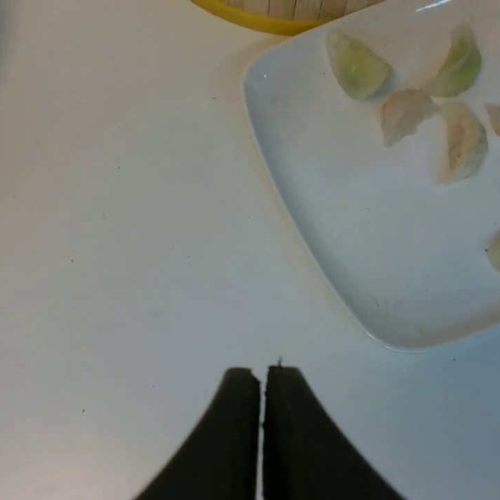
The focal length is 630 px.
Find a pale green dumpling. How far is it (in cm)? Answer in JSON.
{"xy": [360, 70], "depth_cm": 43.6}
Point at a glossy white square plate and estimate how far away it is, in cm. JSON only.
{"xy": [397, 233], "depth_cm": 42.1}
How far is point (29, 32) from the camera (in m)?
0.450
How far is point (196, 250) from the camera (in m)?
0.411
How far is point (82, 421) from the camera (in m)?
0.376
